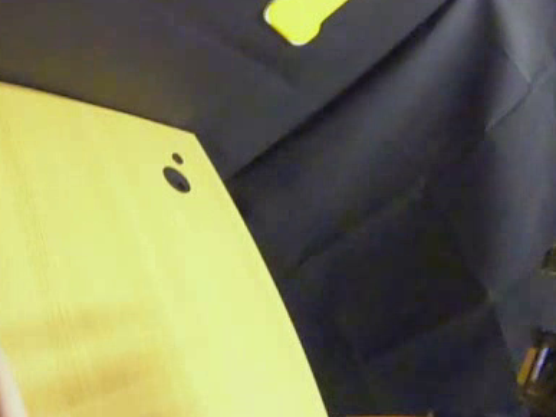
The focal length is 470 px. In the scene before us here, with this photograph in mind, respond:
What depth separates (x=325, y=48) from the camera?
777 millimetres

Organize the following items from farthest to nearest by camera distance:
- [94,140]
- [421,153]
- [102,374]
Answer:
[421,153] → [94,140] → [102,374]

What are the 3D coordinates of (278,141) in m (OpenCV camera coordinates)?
(0.006, -0.162, 1.026)

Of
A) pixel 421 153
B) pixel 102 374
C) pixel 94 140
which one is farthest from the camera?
pixel 421 153

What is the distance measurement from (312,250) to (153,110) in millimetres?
570

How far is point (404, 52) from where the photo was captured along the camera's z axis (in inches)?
36.83

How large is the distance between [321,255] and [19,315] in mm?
813

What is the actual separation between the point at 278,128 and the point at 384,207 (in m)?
0.32

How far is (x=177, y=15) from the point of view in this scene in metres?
0.54

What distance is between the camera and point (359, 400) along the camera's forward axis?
3.403 ft

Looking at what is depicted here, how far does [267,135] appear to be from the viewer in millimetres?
978

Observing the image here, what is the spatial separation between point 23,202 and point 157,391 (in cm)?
29.7

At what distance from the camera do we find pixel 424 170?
101.1cm

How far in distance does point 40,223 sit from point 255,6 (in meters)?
0.43

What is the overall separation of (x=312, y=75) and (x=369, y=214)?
38.9 cm

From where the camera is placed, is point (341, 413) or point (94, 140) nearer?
point (94, 140)

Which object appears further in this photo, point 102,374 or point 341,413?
point 341,413

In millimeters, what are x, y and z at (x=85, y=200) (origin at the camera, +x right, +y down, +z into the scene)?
(-246, -12, 559)

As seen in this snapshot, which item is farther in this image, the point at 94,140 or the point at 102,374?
the point at 94,140

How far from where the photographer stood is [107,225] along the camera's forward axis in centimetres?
56.7

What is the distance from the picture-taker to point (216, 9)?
55.8 centimetres

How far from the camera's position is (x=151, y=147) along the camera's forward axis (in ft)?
2.50

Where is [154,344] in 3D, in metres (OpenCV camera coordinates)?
(-0.138, 0.183, 0.519)
